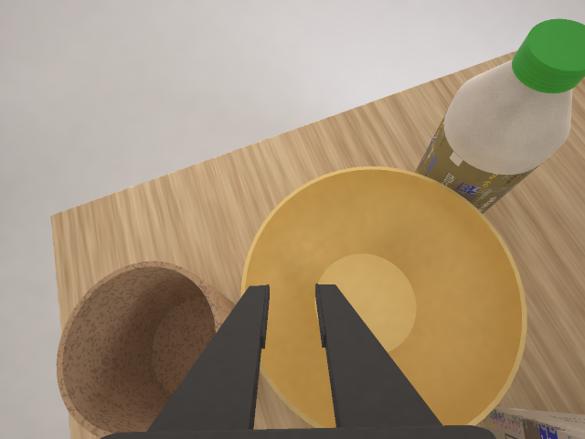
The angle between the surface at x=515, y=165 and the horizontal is 90°.
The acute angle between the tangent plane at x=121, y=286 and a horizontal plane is 89°.
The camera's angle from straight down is 22°.
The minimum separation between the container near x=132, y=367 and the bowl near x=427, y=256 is 5 mm.
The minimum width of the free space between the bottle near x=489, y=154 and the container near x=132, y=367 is 158 mm.
